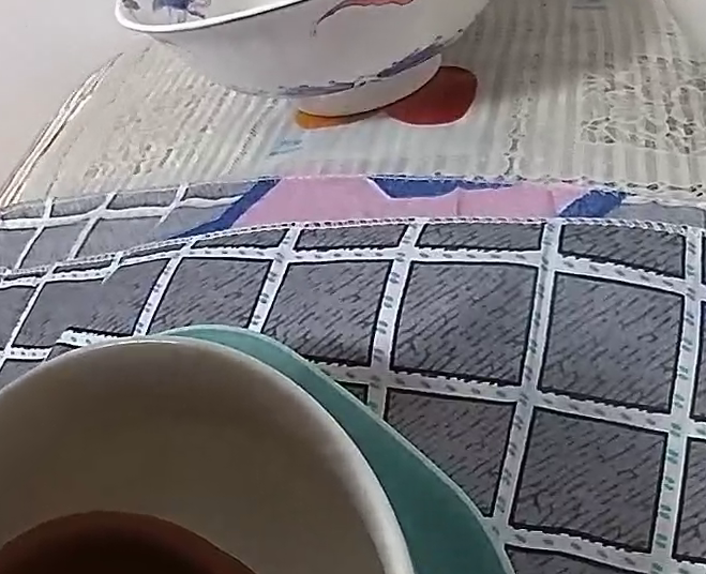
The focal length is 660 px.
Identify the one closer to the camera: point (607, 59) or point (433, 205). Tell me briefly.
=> Pretty sure it's point (433, 205).
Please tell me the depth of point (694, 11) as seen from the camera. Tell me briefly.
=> It's 19.8 centimeters away.
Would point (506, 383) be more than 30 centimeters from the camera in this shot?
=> no
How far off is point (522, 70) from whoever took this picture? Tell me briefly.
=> Maybe 28.4 centimeters.
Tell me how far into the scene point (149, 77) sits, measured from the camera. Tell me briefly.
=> Around 39.0 centimeters.
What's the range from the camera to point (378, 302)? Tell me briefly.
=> I'd say 19.2 centimeters.
